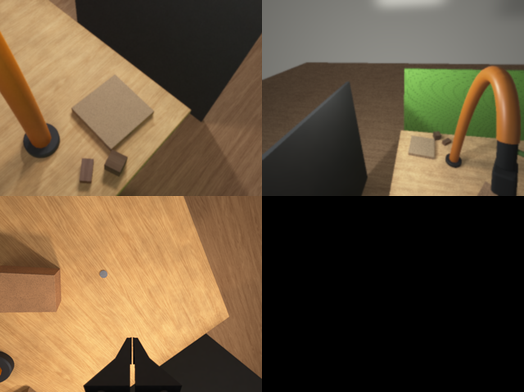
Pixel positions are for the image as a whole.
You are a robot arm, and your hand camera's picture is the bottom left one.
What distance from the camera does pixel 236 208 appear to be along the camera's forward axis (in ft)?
3.791

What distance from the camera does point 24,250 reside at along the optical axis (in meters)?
0.336

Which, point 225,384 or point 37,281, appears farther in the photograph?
point 225,384

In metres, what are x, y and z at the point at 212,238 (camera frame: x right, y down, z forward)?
(0.609, -0.417, 1.187)

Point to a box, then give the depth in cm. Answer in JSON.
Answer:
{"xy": [29, 289], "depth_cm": 29.9}

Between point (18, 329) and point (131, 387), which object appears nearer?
point (18, 329)

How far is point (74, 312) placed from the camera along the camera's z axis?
0.407 meters

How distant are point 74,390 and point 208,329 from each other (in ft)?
1.556

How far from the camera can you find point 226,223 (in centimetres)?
117.7

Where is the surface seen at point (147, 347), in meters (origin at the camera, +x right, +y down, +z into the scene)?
(0.052, 0.170, 0.504)

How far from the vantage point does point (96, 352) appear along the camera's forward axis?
0.463m

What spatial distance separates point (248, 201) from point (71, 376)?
1545 mm

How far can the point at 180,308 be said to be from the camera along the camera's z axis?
48.5 cm

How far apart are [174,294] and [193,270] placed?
8.5cm

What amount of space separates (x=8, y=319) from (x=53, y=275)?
18.4 cm

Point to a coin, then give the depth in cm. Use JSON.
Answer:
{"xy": [103, 274], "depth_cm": 39.1}

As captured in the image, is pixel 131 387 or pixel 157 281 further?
pixel 131 387

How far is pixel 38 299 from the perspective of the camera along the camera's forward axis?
309mm

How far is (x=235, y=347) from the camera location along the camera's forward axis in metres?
1.672
